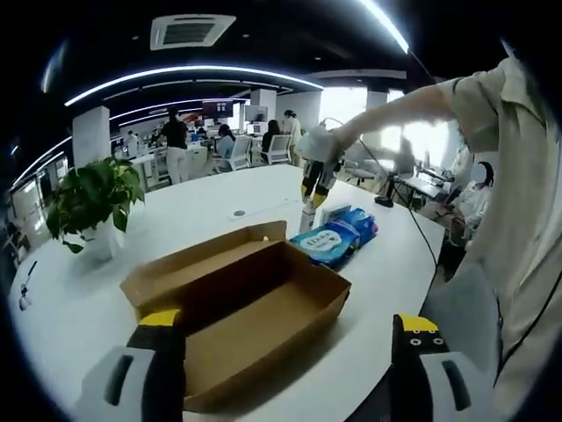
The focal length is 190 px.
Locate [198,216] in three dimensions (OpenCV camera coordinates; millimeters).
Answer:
(-320, -46, 595)

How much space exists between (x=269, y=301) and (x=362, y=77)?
16.314 ft

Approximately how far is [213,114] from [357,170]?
2663mm

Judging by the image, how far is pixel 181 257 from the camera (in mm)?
359

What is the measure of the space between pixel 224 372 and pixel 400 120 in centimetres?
53.4

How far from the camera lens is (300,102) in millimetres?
4826

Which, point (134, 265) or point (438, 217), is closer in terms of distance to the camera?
point (134, 265)

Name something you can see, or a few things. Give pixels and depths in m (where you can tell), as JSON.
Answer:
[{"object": "shoe box", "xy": [255, 313], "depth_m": 0.301}, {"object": "white worktop", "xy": [219, 211], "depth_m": 0.633}, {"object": "blue wipes pack", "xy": [336, 236], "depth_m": 0.457}, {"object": "potted plant", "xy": [88, 207]}]

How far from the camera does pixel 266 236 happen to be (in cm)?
40.6

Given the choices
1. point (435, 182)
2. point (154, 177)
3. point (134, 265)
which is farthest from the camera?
point (154, 177)

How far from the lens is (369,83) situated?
3.177 meters

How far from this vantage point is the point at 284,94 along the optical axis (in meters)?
5.100

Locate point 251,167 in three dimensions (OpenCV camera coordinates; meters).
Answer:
(-0.667, -1.085, 3.055)

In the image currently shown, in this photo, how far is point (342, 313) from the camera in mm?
311

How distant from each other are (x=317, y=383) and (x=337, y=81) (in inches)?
215.26

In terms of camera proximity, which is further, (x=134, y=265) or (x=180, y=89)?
(x=180, y=89)

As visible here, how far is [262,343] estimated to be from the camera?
0.251m

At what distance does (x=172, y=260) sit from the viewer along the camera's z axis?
1.133 feet
